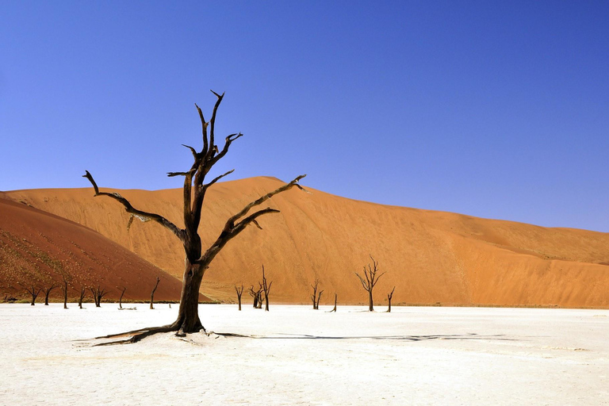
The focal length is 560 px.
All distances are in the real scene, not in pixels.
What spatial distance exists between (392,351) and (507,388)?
5.01 meters

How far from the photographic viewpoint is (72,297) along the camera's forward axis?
4900 cm

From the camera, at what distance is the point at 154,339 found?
14.6 m

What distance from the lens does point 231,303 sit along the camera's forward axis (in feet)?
197

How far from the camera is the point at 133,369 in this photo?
10.0 meters

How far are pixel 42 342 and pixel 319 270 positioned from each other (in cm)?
6503

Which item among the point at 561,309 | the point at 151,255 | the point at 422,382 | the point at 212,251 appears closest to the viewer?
the point at 422,382

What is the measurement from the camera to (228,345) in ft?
46.6

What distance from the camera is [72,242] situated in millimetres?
58406

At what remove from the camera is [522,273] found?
2960 inches

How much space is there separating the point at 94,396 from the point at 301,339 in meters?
9.25

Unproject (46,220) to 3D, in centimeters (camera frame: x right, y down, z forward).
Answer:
(-2744, 190, 5984)

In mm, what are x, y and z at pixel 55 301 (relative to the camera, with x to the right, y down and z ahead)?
(-21114, 8385, 47812)

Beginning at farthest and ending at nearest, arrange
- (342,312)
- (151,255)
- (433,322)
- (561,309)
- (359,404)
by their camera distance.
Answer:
(151,255) → (561,309) → (342,312) → (433,322) → (359,404)

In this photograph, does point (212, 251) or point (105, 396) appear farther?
point (212, 251)

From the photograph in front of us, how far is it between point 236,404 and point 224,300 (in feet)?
182

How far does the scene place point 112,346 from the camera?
13.7 metres

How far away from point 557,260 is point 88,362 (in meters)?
76.7

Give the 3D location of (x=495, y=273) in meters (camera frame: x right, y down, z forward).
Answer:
(26.49, 9.75, 78.19)

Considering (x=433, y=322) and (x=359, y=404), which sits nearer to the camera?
(x=359, y=404)

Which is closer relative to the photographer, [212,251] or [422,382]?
[422,382]

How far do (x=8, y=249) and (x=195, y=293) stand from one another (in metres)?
41.9

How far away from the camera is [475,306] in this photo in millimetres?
63812
